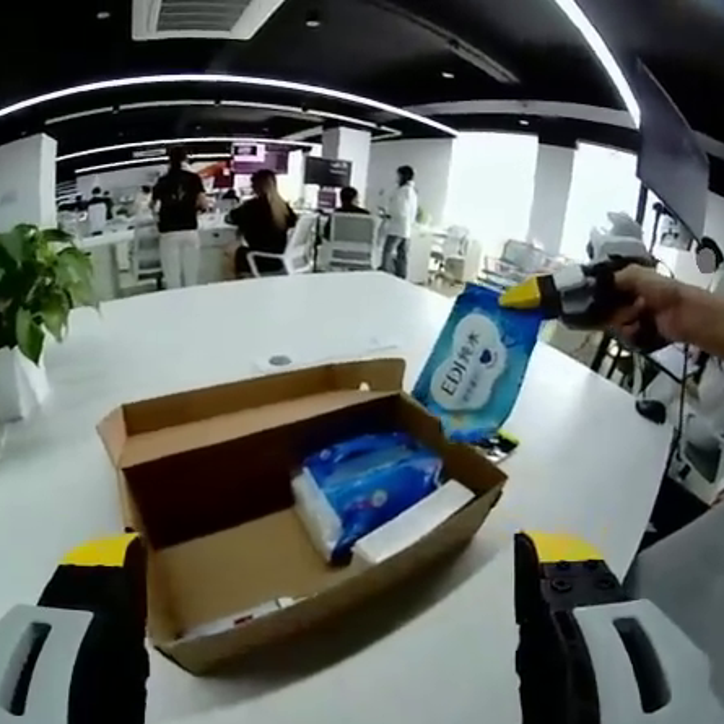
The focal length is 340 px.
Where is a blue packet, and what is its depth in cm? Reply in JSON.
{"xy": [366, 485], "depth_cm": 28.2}
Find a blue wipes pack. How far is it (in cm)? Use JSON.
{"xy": [475, 362], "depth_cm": 34.3}
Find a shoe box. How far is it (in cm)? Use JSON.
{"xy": [288, 505], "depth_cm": 32.8}
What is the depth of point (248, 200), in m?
2.44
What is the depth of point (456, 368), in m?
0.36
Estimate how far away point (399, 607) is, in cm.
23.9
